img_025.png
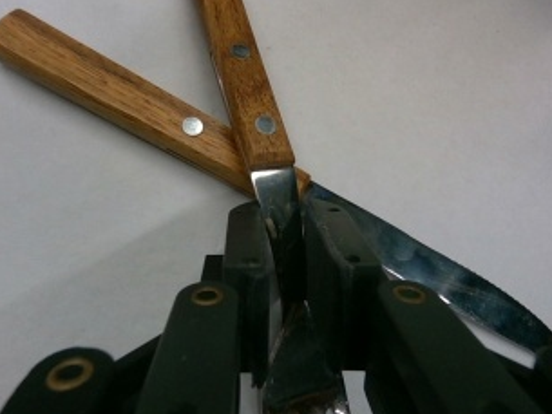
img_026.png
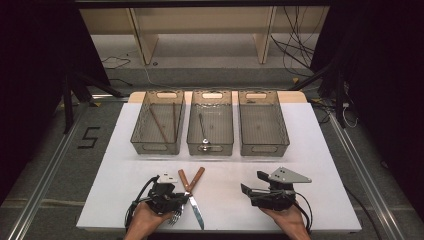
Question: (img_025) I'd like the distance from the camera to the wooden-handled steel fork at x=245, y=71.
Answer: Looks like 0.113 m.

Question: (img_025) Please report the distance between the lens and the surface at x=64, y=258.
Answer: Depth: 0.098 m.

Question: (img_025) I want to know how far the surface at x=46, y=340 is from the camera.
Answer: About 0.091 m from the camera.

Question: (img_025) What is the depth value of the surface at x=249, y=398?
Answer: The camera is 0.087 m from the surface at x=249, y=398.

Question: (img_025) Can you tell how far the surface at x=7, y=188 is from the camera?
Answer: Somewhere near 0.100 m.

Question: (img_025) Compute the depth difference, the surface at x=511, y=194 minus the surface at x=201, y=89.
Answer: The surface at x=511, y=194 is 0.022 m farther back.

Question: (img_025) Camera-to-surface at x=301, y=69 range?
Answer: I'd say 0.140 m.

